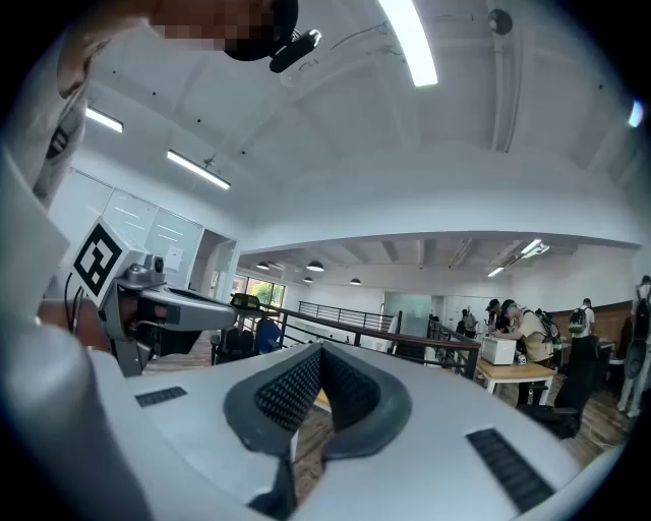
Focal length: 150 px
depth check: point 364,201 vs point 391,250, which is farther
point 391,250

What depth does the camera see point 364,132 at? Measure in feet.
6.4

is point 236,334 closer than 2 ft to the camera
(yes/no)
No

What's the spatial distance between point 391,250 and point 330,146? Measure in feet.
13.9

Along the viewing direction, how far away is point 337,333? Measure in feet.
22.3

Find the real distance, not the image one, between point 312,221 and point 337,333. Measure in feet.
19.1

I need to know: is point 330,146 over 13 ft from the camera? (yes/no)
No

